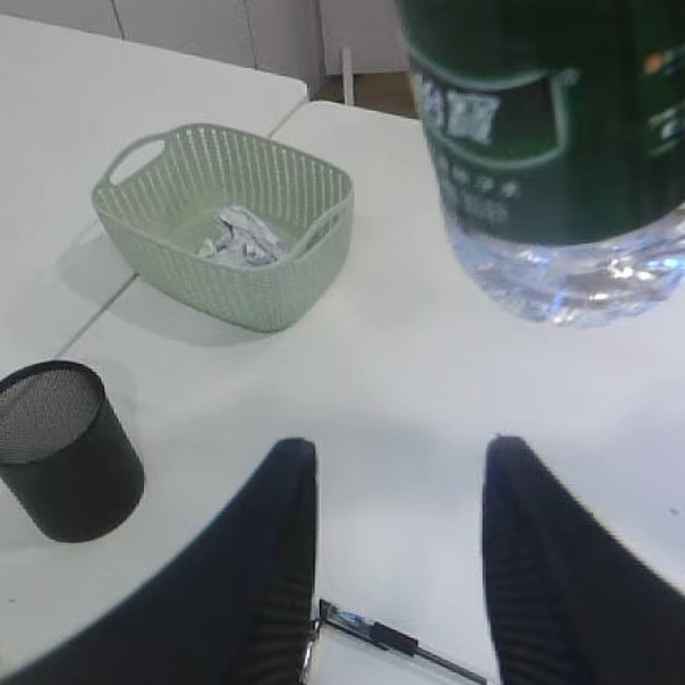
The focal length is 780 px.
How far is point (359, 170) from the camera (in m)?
0.822
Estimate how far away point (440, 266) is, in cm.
71.7
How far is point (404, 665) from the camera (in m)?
0.478
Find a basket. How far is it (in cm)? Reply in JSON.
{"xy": [157, 211], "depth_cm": 73.5}
